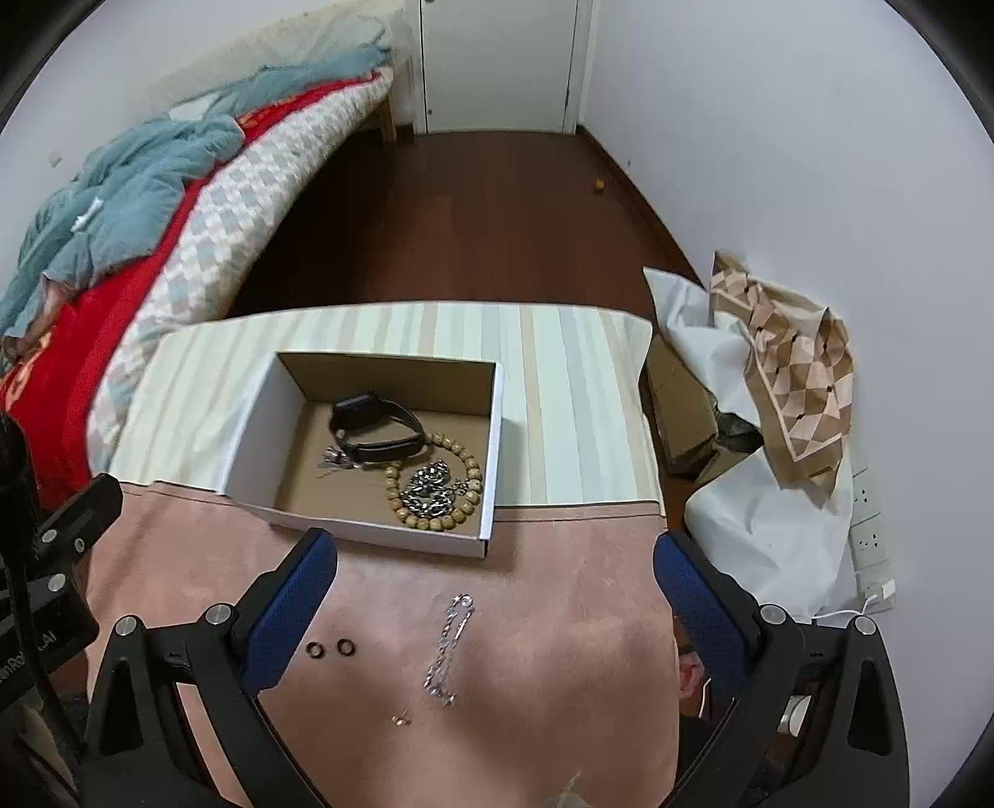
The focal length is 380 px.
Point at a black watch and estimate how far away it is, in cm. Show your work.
Pixel: (364, 411)
Edges: (369, 392), (383, 462)
Size in pixels = sqrt((383 - 369)^2 + (462 - 392)^2) = 71 px
Actual size ≈ 5.4 cm
Depth = focal length * actual size / size in pixels = 380 * 5.4 / 71 = 28.9 cm
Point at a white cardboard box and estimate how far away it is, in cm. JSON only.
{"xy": [274, 478], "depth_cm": 27.1}
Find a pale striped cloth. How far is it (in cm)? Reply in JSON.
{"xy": [574, 436], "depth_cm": 31.2}
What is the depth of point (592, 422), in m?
0.319
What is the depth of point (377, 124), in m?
1.616
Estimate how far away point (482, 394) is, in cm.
29.0
